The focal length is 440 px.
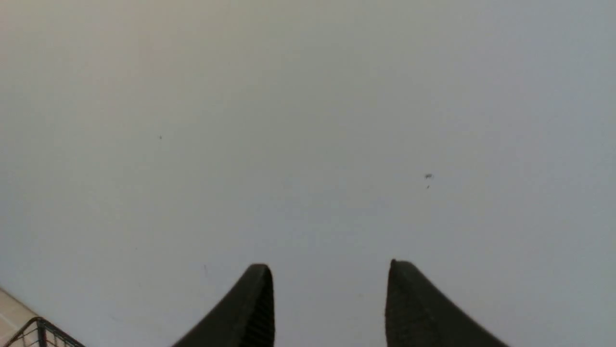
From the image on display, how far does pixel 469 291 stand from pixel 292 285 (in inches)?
6.14

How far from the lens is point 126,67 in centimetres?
40.7

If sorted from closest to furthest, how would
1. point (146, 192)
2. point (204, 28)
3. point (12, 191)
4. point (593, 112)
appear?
point (593, 112) < point (204, 28) < point (146, 192) < point (12, 191)

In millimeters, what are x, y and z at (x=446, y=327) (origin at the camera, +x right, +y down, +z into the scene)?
(24, 27, 82)

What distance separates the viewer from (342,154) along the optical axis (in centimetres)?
33.4

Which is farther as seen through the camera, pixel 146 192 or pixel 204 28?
pixel 146 192

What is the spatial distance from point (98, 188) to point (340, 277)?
293 millimetres

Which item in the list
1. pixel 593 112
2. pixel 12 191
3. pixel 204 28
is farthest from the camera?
pixel 12 191

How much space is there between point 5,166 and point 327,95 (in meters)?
0.467

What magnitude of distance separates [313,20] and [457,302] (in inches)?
9.21

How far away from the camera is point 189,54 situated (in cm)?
36.8

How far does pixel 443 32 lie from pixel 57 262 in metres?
0.537

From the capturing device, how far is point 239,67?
1.145ft

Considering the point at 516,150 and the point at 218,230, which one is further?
the point at 218,230

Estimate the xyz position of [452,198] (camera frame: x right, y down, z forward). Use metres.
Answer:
(0.095, 0.012, 0.308)

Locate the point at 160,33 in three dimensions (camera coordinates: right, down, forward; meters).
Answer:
(-0.134, -0.127, 0.376)

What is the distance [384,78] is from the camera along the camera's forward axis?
30.2 centimetres

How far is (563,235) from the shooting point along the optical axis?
0.930ft

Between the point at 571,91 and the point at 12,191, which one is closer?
the point at 571,91

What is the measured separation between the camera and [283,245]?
1.274ft

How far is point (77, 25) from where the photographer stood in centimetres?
41.8

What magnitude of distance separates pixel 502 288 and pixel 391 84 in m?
0.165

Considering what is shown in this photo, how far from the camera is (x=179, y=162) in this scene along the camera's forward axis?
41.1 cm
